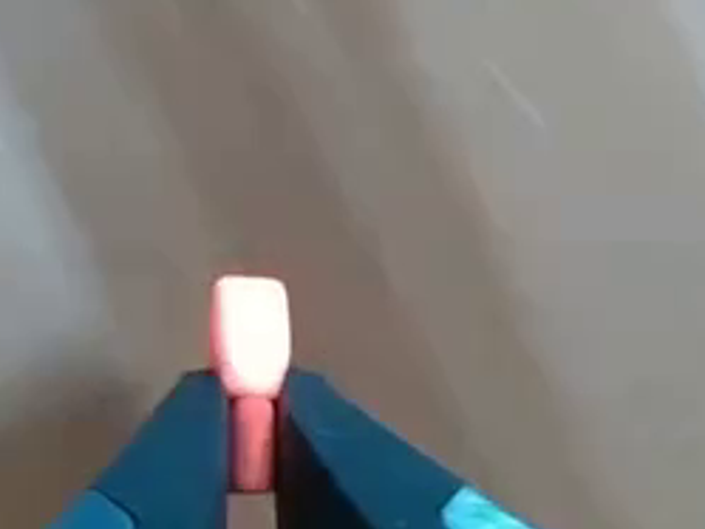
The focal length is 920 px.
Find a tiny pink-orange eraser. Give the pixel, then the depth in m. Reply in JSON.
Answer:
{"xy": [250, 335], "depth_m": 0.107}

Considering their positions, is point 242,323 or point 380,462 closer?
point 380,462

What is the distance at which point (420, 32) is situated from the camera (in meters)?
0.130

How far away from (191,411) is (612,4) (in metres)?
0.084

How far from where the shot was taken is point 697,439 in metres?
0.137

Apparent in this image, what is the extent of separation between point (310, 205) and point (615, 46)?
0.048m

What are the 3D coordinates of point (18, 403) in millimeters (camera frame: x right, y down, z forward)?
(-45, 19, 118)

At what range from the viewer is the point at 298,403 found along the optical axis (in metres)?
0.096

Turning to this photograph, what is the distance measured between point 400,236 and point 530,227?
1.8 cm

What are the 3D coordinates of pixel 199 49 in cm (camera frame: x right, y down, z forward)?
(-2.1, -2.9, 12.4)

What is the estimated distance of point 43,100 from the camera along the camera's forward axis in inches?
4.69

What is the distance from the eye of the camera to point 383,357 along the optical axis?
0.128 m

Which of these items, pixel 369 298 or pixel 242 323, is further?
pixel 369 298

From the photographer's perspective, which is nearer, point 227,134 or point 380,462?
point 380,462

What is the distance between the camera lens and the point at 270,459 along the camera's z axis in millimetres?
100

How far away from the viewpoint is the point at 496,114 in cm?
13.2

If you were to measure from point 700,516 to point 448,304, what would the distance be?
0.045 meters

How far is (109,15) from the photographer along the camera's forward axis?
121mm
